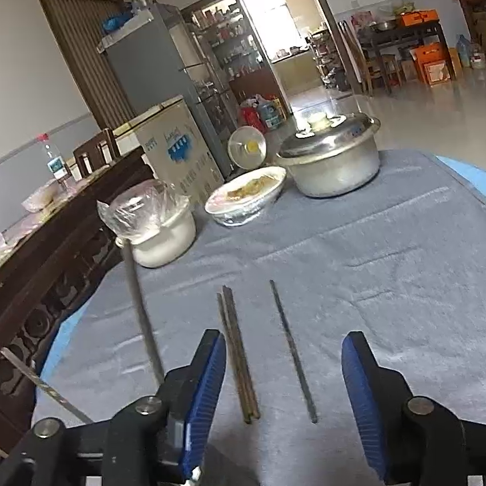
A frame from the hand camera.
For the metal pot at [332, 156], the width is 19.7 cm.
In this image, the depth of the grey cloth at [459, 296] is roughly 34.7 cm.
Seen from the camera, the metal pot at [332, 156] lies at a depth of 59.4 cm.
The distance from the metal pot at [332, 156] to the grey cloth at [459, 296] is 34.1 cm.
